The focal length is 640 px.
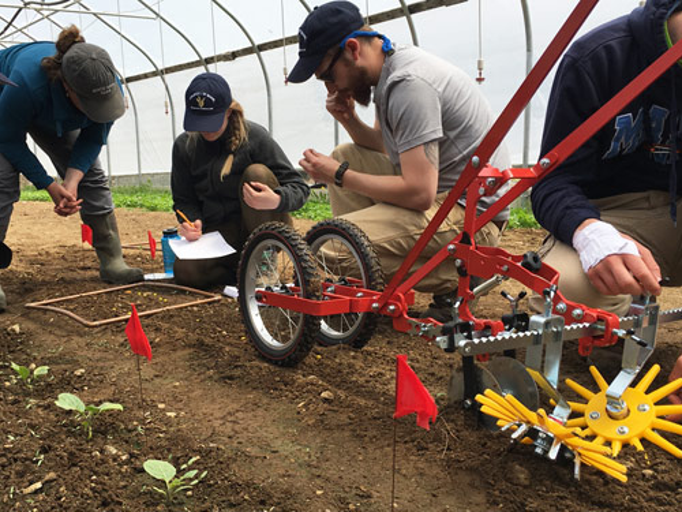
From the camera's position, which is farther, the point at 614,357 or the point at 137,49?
the point at 137,49

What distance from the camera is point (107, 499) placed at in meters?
1.55

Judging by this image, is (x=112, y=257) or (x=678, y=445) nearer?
(x=678, y=445)

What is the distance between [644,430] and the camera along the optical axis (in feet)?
5.08

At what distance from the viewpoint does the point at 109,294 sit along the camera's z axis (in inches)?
147

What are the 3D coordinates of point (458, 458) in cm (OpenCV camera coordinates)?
(32, 55, 174)

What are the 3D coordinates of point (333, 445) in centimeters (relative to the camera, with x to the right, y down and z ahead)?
(-2, 56, 186)

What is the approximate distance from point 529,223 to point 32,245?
15.1 feet

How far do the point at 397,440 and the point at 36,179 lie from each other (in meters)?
2.72

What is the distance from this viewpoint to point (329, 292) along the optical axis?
238cm

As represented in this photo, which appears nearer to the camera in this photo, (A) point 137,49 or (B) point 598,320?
(B) point 598,320

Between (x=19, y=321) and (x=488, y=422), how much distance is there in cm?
245

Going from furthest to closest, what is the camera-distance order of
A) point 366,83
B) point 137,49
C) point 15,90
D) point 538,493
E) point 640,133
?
point 137,49
point 15,90
point 366,83
point 640,133
point 538,493

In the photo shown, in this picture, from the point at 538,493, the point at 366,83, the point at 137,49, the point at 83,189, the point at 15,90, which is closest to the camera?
the point at 538,493

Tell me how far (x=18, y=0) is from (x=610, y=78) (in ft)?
43.8

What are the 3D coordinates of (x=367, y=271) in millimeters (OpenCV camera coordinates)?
(98, 56, 2381)

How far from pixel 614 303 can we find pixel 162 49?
36.3 feet

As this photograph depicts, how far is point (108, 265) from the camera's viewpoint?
4086 millimetres

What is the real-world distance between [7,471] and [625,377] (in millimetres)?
1635

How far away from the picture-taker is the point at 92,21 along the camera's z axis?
41.0 ft

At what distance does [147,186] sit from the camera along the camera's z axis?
41.3 feet

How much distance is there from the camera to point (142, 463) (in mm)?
1743

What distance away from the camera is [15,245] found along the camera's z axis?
559cm
